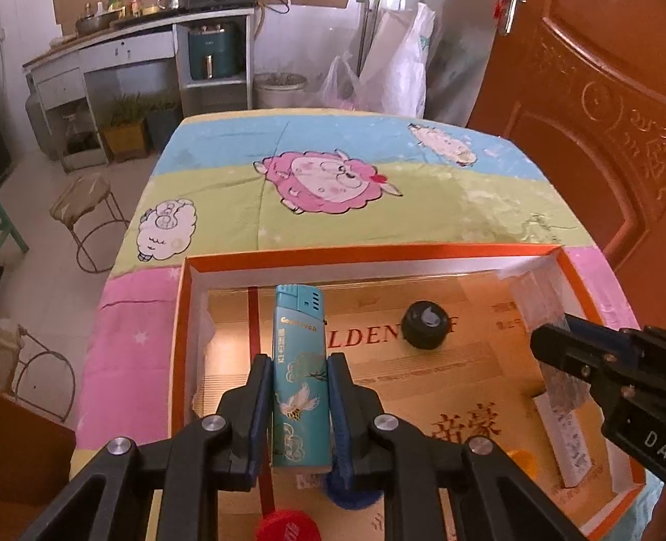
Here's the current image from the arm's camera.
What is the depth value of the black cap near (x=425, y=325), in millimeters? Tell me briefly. The camera is separated from the black cap near (x=425, y=325) by 179 mm.
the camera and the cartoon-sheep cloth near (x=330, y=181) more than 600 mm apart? No.
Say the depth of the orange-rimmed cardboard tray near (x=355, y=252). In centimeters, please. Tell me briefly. In camera coordinates, the orange-rimmed cardboard tray near (x=355, y=252) has a depth of 18.9 cm.
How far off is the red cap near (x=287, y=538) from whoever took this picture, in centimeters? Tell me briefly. Along the camera's viewing axis, the red cap near (x=287, y=538) is 9.7 cm out.
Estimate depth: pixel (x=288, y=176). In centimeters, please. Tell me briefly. Along the camera's viewing axis, pixel (x=288, y=176) is 28.4 cm out.
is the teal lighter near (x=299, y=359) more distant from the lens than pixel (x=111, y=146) No.
